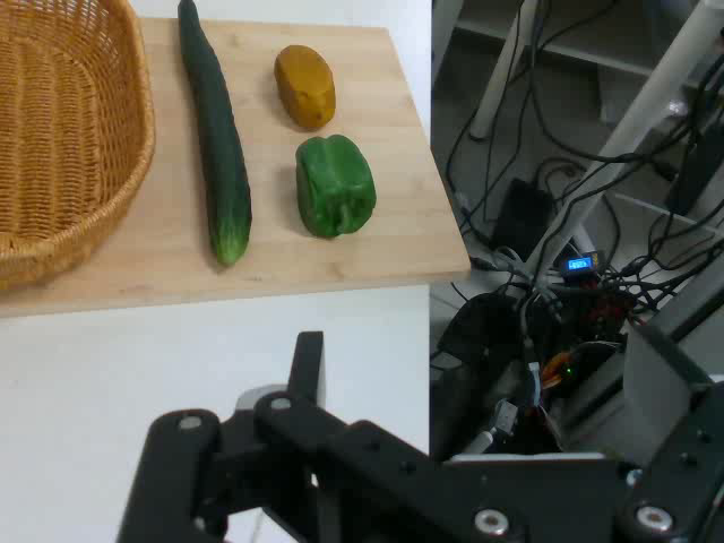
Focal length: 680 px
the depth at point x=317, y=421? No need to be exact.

5 in

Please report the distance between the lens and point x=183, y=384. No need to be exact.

21 in

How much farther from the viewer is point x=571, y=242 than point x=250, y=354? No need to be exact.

27 in

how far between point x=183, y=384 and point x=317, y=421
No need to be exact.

17 in

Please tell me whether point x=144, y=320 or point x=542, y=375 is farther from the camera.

point x=542, y=375

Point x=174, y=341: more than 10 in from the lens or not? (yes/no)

yes

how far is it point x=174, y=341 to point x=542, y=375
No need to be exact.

24 in

